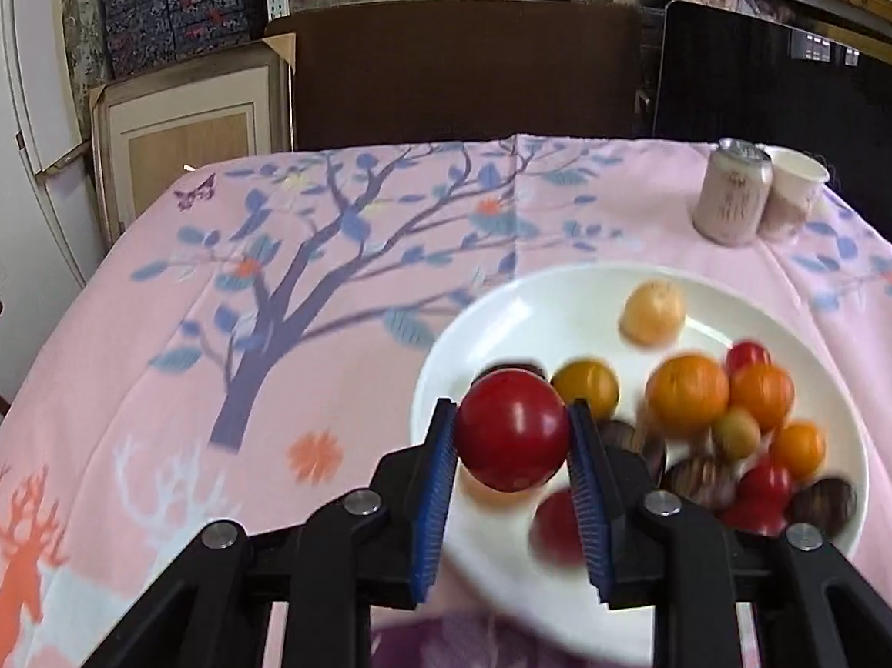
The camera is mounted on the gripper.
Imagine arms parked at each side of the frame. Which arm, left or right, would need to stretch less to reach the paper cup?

right

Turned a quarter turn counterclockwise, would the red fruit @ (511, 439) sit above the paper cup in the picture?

no

